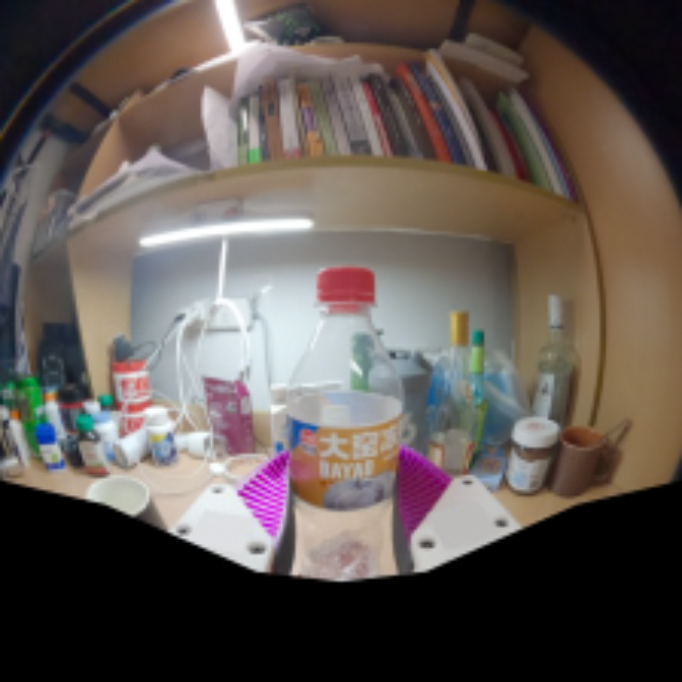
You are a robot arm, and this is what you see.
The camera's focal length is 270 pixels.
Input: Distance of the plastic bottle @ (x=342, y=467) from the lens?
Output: 0.096 metres
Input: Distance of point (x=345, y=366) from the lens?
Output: 0.100 metres
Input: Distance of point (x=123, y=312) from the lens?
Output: 0.574 metres
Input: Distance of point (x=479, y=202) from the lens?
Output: 0.347 metres
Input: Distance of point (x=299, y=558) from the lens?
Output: 0.217 metres
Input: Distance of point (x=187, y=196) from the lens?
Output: 0.301 metres
